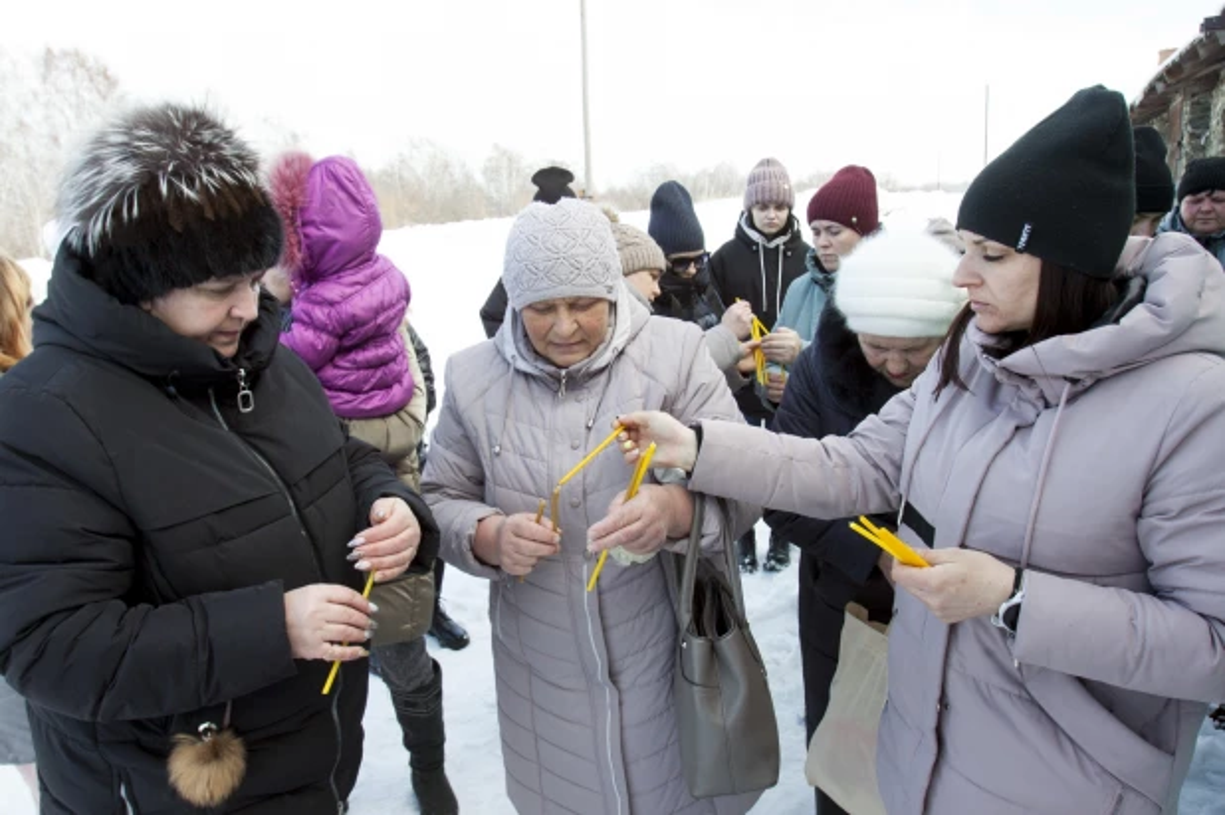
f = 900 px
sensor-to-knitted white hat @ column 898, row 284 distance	5.1 ft.
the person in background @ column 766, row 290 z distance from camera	10.9 ft.
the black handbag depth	4.5 ft.
